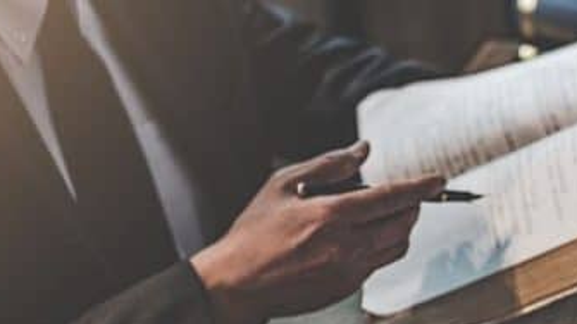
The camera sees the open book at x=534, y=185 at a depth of 159 cm.
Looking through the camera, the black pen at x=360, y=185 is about 159 cm away.
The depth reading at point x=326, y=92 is 195 cm.
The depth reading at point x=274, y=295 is 151 cm.
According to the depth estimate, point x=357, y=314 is 159 cm from the camera.
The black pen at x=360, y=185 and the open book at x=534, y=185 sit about 12 cm from each other.
